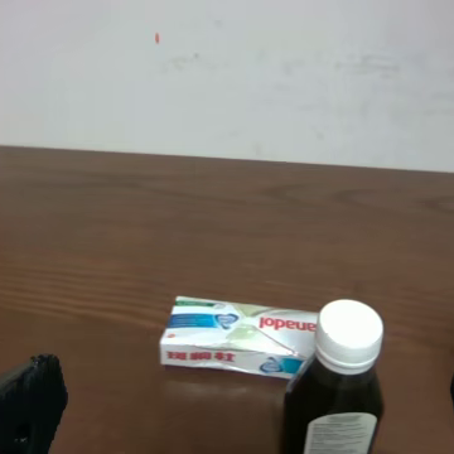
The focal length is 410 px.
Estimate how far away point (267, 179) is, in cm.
56.8
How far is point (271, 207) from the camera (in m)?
0.50
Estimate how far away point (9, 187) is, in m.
0.54
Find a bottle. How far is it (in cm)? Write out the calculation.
Pixel: (334, 401)
Edges: (295, 377), (376, 377)
Apparent size = 376 - 295 = 81 px
Real size: about 4.0 cm
Depth = focal length * real size / apparent size = 410 * 4.0 / 81 = 20.2 cm
